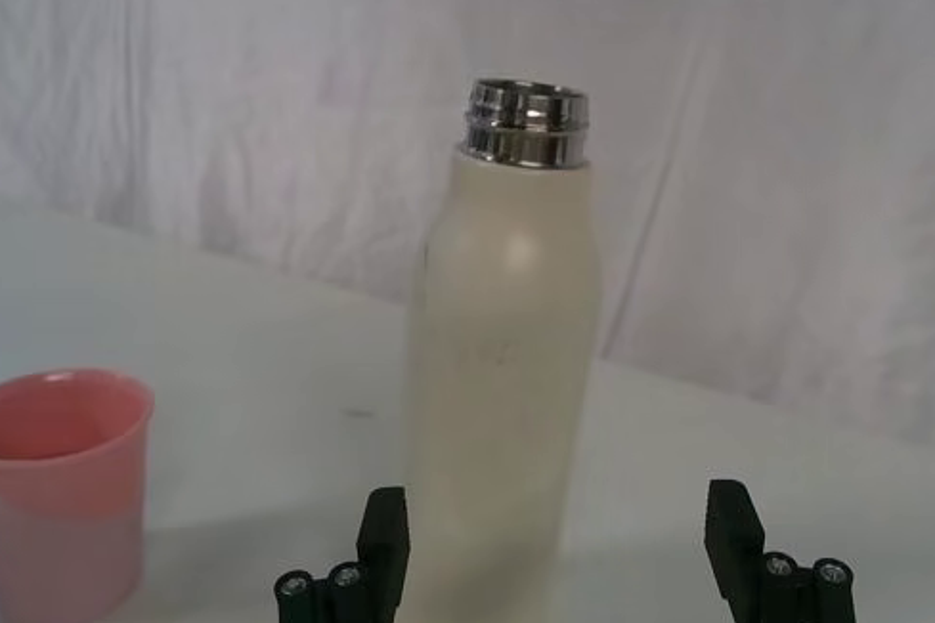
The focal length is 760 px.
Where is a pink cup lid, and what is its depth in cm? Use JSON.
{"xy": [56, 497], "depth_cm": 26.4}
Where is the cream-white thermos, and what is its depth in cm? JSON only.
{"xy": [507, 369], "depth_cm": 23.7}
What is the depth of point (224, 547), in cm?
34.5
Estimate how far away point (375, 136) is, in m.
0.67
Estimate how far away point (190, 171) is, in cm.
75.2
